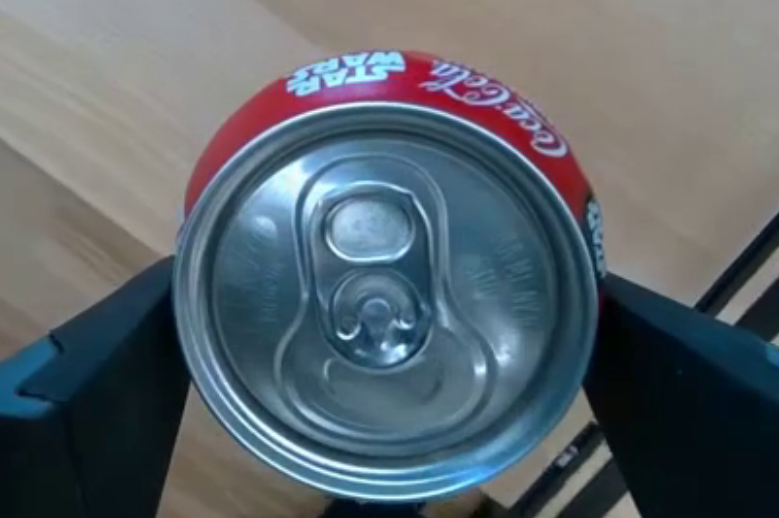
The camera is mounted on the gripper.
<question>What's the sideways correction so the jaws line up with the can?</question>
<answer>0.003 m left</answer>
